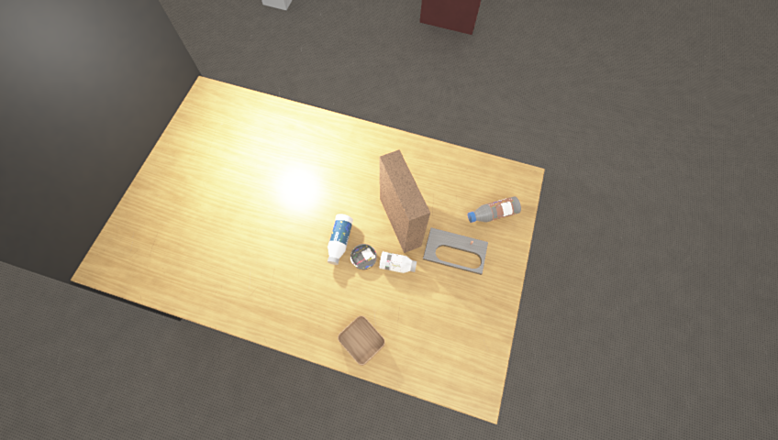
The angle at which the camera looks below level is 67°.
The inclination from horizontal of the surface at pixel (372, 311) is 0°.
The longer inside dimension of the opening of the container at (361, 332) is 9.4 cm.
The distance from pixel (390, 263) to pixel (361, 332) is 19.4 cm.
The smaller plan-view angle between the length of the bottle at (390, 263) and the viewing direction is 81°.
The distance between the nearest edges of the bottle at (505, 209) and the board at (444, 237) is 4.2 cm.
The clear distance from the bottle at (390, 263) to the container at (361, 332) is 13.7 cm.
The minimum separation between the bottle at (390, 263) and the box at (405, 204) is 1.5 cm.
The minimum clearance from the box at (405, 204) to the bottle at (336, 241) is 9.8 cm.
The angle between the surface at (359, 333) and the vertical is 90°.
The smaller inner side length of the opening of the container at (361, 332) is 8.4 cm.
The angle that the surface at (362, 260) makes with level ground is 0°.
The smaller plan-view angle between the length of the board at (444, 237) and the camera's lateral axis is 15°.
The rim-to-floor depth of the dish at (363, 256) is 1.4 cm.
